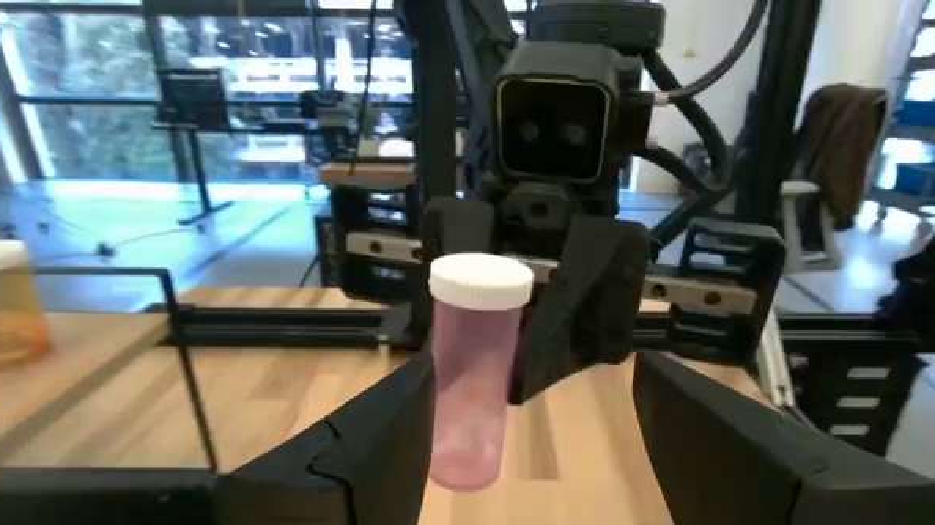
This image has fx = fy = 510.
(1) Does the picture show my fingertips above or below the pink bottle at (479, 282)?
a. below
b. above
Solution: a. below
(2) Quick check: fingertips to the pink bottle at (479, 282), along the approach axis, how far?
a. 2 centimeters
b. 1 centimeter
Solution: a. 2 centimeters
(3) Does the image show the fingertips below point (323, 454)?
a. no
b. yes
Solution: a. no
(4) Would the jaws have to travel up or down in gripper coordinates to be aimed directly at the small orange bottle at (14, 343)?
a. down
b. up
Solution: a. down
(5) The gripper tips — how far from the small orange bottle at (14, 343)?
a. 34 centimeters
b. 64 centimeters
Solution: a. 34 centimeters
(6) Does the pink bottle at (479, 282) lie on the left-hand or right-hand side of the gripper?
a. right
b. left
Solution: b. left
